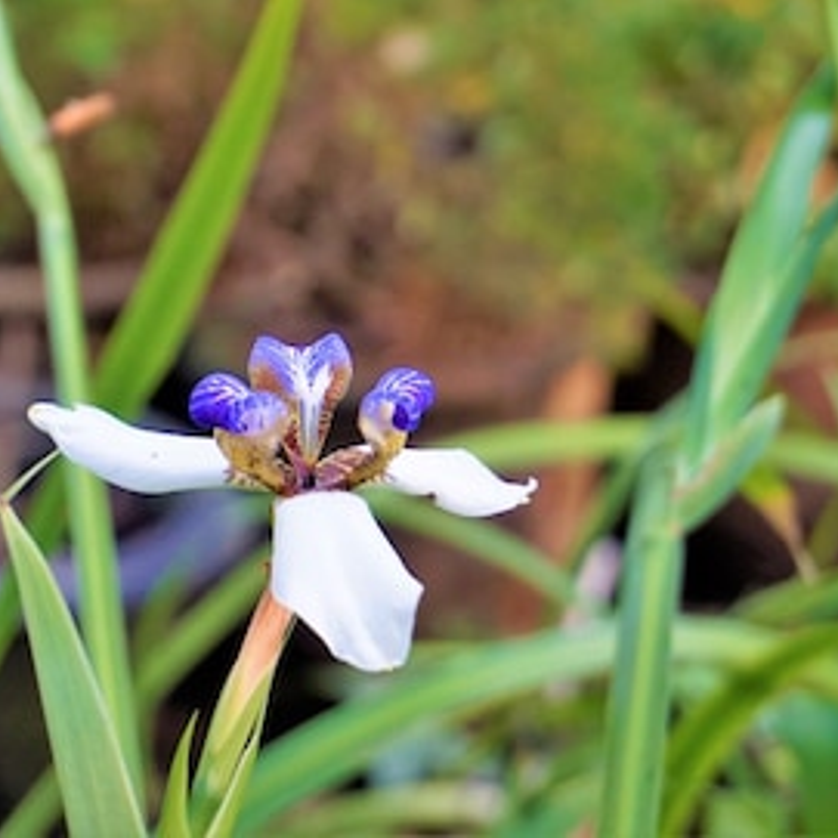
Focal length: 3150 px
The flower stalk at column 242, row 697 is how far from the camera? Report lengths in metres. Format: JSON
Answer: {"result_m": 0.443}
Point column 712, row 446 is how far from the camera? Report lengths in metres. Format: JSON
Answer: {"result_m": 0.570}
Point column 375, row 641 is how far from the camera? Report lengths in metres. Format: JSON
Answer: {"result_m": 0.426}
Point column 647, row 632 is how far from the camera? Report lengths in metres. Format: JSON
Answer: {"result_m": 0.544}
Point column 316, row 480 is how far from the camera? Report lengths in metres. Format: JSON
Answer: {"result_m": 0.444}
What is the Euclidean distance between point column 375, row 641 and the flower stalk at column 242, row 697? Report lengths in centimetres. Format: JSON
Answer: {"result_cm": 2.7}
